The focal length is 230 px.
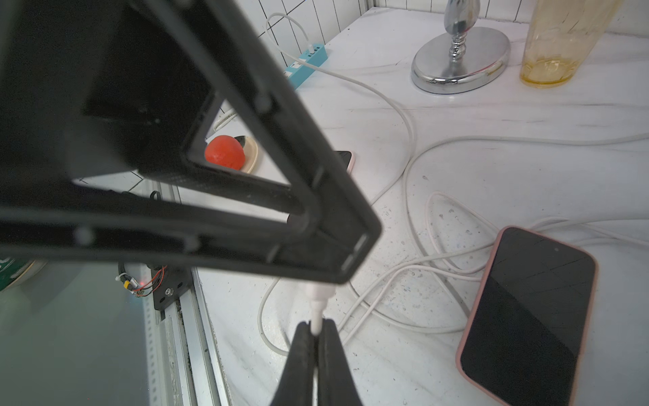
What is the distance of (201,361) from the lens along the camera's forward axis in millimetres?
313

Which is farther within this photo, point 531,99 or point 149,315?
point 149,315

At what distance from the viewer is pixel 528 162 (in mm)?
285

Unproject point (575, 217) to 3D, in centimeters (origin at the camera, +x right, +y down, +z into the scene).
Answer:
(27.3, 1.4, 23.9)

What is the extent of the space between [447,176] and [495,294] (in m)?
0.15

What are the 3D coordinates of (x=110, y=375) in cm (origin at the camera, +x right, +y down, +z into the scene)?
(-32.0, 24.8, 35.1)

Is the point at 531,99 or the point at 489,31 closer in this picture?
the point at 531,99

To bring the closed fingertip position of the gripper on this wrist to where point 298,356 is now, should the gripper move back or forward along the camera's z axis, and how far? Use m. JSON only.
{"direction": "back", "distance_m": 0.022}

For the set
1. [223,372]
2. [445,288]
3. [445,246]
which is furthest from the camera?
[223,372]

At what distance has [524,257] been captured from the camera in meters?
0.23

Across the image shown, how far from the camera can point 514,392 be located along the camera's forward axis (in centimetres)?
18.4

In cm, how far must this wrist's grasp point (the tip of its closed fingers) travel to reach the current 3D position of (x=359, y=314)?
19.4

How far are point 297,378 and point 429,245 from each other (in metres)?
0.26

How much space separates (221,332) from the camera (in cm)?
32.1

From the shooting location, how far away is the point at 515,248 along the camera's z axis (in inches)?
9.15

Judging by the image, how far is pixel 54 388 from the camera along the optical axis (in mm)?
376

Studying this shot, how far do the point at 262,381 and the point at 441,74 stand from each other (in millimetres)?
511

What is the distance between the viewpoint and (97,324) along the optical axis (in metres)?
0.42

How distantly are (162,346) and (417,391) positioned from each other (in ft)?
1.17

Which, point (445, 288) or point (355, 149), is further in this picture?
point (355, 149)

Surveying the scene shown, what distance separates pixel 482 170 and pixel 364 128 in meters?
0.20

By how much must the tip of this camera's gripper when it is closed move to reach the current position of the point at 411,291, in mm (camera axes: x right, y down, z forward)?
(108, 43, 165)

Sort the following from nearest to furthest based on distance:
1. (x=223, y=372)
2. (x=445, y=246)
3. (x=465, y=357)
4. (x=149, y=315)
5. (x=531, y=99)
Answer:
(x=465, y=357)
(x=445, y=246)
(x=223, y=372)
(x=531, y=99)
(x=149, y=315)

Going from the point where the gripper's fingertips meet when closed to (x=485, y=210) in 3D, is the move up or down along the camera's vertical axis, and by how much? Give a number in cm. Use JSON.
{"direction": "up", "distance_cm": 4.2}

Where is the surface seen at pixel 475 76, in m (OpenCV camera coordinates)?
(0.259, -0.192, 0.371)

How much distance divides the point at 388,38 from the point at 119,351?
2.635ft

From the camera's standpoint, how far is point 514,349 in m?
0.20
